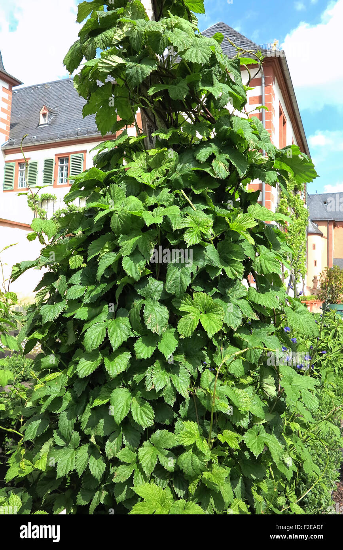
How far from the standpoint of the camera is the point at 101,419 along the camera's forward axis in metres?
1.70

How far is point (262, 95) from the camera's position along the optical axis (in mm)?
9477

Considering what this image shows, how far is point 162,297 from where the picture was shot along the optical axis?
5.47 ft

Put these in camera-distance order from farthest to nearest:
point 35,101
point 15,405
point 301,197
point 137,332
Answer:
point 35,101 > point 301,197 > point 15,405 > point 137,332

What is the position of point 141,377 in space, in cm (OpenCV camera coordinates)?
(-13, 43, 160)

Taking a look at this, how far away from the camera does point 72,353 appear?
6.53 ft

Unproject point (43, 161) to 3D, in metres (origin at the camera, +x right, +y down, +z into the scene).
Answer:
(-5.88, -5.20, 17.56)

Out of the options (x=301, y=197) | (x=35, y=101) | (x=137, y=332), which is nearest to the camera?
(x=137, y=332)

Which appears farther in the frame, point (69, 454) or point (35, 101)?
point (35, 101)

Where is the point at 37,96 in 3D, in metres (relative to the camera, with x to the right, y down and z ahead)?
(-8.04, -10.71, 22.95)

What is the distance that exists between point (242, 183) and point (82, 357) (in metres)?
1.16

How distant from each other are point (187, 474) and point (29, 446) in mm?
1253

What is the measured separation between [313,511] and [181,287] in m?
1.95

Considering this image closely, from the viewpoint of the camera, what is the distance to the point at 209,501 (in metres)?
1.59

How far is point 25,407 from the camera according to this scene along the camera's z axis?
228 cm

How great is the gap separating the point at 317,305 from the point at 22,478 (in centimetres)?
1561

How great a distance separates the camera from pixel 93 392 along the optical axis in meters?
1.75

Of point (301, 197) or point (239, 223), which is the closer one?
point (239, 223)

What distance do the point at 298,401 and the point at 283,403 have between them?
20 centimetres

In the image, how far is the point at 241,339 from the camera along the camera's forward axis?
1.82 metres

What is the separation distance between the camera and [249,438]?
5.65 ft

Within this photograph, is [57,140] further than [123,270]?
Yes

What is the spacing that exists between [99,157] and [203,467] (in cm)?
161
